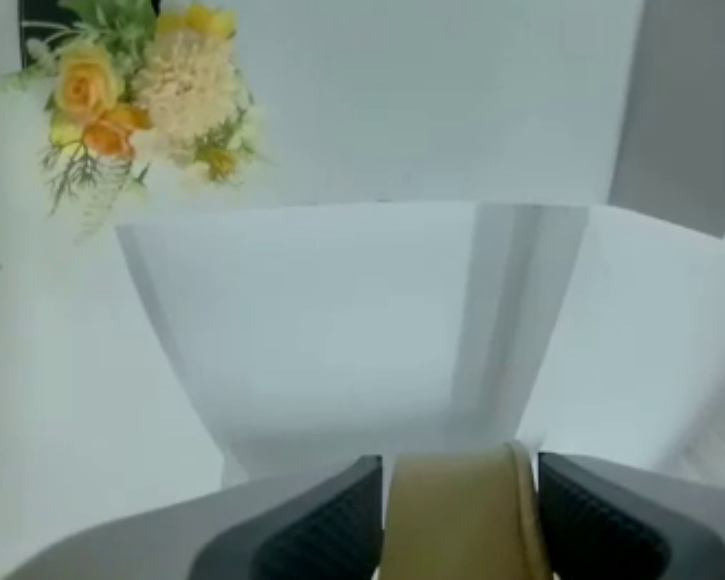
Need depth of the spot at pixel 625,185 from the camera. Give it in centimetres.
39.9 centimetres
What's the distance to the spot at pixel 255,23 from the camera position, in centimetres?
30.8 centimetres
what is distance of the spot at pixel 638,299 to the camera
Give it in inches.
23.2 inches
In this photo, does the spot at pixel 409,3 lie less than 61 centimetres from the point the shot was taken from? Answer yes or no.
yes
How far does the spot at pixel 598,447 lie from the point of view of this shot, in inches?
39.2 inches
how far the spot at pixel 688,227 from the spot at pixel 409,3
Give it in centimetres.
50.3 centimetres
